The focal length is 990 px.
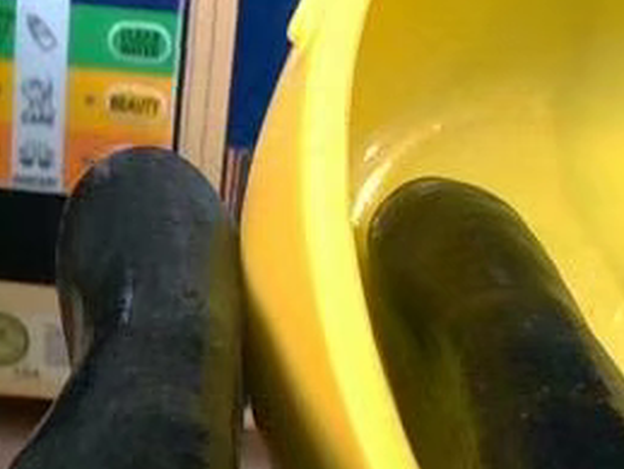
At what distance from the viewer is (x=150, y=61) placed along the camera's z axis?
298mm

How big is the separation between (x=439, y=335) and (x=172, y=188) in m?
0.028

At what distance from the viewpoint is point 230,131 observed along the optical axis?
1.006ft

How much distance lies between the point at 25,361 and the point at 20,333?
0.035ft

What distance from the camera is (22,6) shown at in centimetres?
29.1

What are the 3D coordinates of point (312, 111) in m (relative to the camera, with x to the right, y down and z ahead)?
(0.000, -0.009, 0.074)

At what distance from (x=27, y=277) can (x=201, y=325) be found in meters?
0.259

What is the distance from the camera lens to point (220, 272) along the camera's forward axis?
0.262 ft

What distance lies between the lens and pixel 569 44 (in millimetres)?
143

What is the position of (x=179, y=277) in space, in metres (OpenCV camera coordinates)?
(-0.011, 0.003, 0.076)

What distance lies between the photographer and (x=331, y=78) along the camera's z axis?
7.5cm

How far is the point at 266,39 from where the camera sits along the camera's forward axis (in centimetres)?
29.9

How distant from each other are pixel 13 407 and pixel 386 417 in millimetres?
328

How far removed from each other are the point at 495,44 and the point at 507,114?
11 millimetres

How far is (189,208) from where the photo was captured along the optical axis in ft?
0.287

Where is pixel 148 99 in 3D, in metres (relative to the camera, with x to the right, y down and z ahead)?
(-0.052, -0.042, 0.301)

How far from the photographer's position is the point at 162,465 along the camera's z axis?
5.8 cm
